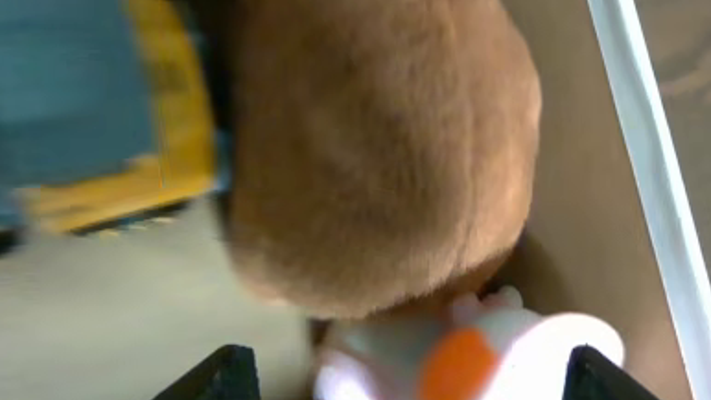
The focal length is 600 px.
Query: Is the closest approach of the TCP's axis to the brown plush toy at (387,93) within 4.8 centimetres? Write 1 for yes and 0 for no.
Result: 1
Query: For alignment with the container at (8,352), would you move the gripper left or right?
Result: Left.
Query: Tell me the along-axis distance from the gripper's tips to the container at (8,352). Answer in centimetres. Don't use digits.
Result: Five centimetres.
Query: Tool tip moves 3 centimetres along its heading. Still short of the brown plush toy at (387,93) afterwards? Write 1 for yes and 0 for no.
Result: 1
